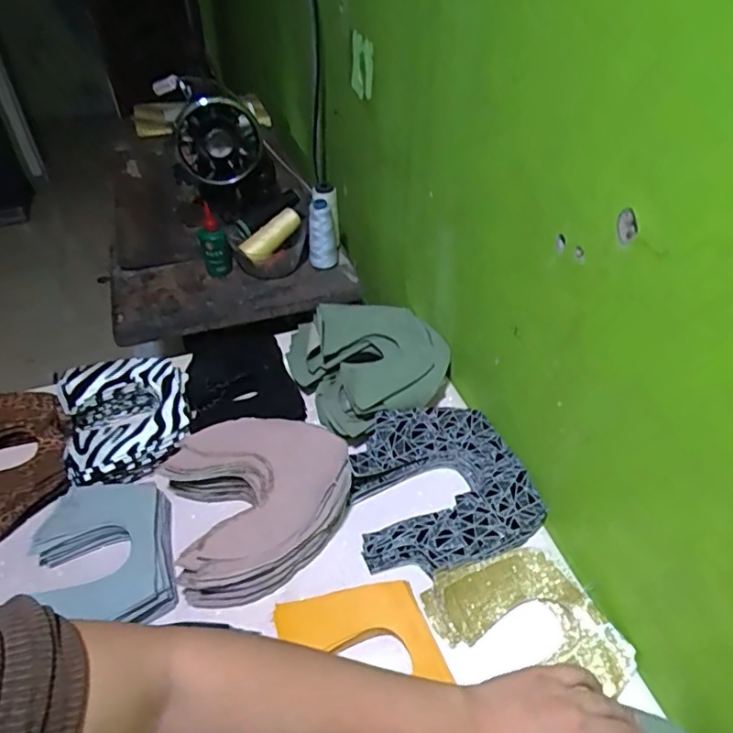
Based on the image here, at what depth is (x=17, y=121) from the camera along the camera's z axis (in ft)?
6.435

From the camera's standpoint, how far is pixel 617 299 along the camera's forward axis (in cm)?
42.2

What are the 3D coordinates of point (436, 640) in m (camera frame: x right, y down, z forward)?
(0.063, 0.247, 0.507)

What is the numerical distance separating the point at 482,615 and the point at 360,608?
0.114 meters

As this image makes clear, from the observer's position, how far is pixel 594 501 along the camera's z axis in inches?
20.68

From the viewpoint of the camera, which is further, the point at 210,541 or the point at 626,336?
the point at 210,541

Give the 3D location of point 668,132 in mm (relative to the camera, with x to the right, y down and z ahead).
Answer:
(184, -143, 344)

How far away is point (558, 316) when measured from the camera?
500mm

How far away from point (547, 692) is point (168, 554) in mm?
361

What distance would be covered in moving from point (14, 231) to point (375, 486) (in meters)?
2.268

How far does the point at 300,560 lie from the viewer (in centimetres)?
54.9

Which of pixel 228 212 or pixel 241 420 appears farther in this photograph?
pixel 228 212

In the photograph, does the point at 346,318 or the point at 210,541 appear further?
the point at 346,318

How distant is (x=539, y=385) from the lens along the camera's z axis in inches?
21.89

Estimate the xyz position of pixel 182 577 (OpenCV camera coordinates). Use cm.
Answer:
(-16.9, 19.4, 51.8)

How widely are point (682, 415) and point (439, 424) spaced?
0.303 meters

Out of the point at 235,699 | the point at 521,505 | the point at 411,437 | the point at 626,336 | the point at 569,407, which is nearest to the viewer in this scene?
the point at 235,699

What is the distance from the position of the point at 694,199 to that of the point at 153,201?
0.971m

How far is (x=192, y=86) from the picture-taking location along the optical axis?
104.2 centimetres

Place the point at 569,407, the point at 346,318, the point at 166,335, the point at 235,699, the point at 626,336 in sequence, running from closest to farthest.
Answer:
the point at 235,699 → the point at 626,336 → the point at 569,407 → the point at 346,318 → the point at 166,335

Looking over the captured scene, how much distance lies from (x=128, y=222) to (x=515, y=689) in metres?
0.942

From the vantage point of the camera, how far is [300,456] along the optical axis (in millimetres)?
594

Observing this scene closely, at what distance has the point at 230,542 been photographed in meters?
0.523
